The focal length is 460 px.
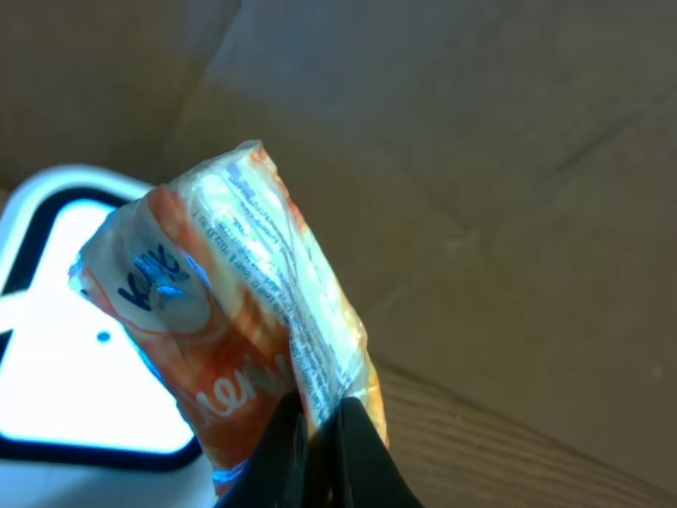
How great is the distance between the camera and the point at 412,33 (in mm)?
170

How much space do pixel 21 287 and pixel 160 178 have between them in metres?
0.111

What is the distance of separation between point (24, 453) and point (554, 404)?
0.369m

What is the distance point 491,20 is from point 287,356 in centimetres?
14.5

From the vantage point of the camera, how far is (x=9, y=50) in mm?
188

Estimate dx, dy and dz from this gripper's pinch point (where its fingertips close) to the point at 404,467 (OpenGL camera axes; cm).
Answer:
(4.2, -9.4, -18.1)

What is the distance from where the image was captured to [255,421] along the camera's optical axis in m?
0.094

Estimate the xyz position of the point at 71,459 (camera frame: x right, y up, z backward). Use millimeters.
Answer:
(-76, -58, -127)

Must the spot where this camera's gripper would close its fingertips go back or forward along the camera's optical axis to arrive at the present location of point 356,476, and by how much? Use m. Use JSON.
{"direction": "back", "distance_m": 0.033}

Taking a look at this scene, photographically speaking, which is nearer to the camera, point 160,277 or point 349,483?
point 349,483

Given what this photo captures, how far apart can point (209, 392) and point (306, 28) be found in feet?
0.457

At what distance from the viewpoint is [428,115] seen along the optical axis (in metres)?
0.195

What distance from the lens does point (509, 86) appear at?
0.600 feet

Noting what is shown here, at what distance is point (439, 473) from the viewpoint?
29.1cm

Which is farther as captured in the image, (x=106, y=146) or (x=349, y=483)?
(x=106, y=146)

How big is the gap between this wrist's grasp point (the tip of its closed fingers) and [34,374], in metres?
0.092

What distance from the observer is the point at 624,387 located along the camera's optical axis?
0.349 m

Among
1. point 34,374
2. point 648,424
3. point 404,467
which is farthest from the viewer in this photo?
point 648,424

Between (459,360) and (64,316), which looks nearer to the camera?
(64,316)

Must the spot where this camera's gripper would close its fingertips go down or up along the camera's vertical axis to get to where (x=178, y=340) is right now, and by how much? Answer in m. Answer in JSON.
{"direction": "up", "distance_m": 0.017}

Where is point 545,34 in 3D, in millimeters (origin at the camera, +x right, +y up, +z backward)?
(75, 80, -167)

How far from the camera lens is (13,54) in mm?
190

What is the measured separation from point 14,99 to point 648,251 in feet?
1.060

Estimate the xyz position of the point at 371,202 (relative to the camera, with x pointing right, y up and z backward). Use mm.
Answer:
(17, 26, -234)

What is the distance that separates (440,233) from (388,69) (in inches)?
3.78

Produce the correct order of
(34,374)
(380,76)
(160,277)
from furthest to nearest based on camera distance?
1. (380,76)
2. (34,374)
3. (160,277)

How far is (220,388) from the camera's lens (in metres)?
0.092
